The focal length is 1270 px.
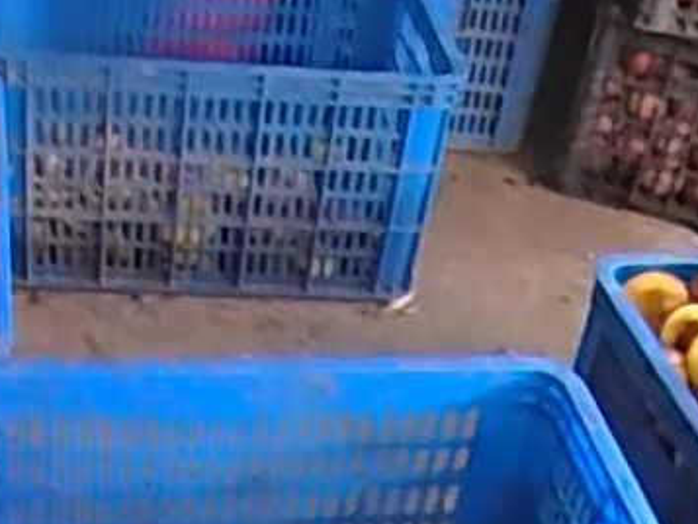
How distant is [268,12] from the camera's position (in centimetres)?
159.4

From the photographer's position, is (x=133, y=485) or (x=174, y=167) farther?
(x=174, y=167)

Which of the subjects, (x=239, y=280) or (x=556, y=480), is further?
(x=239, y=280)

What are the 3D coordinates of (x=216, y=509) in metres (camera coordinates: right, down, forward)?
(-0.106, 0.197, 0.999)

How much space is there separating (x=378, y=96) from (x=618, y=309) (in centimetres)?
38.7

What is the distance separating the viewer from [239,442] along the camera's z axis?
3.159 ft

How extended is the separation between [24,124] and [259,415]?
0.51 meters

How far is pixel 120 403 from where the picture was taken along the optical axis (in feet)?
2.94

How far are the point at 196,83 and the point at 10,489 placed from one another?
541mm

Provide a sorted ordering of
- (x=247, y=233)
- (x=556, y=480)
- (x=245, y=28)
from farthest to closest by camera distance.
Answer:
(x=245, y=28) > (x=247, y=233) > (x=556, y=480)

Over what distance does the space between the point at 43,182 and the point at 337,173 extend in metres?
0.33

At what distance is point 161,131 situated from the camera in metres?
1.37

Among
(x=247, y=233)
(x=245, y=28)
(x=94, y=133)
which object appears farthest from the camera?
(x=245, y=28)

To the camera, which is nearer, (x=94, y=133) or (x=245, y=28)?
(x=94, y=133)

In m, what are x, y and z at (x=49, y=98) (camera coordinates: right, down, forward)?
(-0.306, -0.167, 1.283)

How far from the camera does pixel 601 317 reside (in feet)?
3.72

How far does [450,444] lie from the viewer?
3.332ft

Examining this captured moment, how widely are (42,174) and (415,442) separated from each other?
0.58m

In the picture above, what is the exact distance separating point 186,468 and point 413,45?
786 millimetres

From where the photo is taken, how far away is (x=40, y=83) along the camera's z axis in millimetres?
1261

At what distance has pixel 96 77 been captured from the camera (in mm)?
1277

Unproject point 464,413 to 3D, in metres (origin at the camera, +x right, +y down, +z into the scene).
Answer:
(0.090, 0.118, 0.992)

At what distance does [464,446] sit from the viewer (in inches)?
39.87
